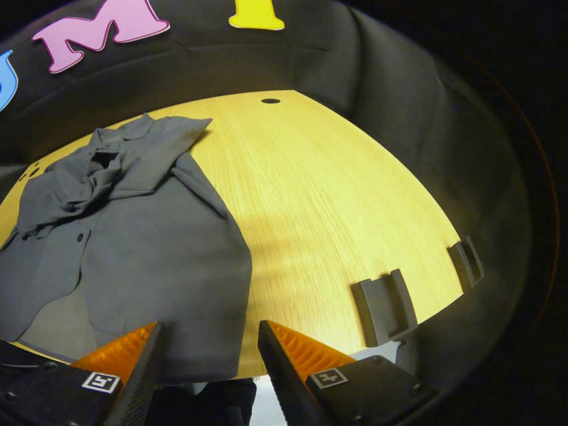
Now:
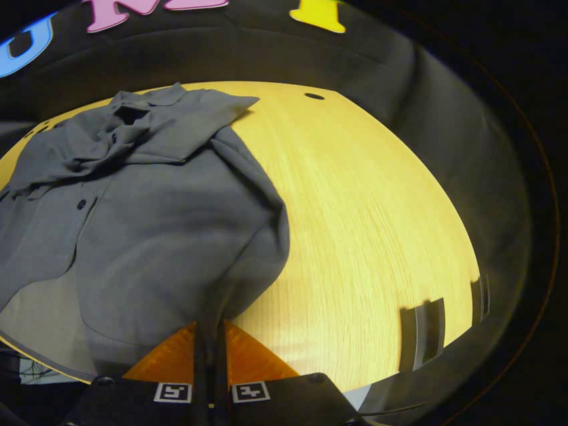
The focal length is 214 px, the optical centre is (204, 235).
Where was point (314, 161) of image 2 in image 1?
[260, 169]
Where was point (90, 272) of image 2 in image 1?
[94, 285]
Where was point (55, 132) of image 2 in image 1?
[47, 177]
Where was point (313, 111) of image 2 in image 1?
[267, 117]
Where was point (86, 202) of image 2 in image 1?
[83, 235]
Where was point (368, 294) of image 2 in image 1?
[313, 275]
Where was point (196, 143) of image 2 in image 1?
[159, 174]
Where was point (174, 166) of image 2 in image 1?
[146, 196]
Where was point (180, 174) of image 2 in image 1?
[152, 202]
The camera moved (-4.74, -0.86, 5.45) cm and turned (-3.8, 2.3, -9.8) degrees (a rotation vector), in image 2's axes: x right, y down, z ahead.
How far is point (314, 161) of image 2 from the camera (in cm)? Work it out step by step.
Same point in image 1: (260, 169)
Lens distortion: too large to triangulate
Estimated depth ≈ 22.2 cm
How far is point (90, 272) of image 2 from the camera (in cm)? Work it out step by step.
Same point in image 1: (94, 285)
Lens distortion: too large to triangulate
Estimated depth ≈ 16.8 cm
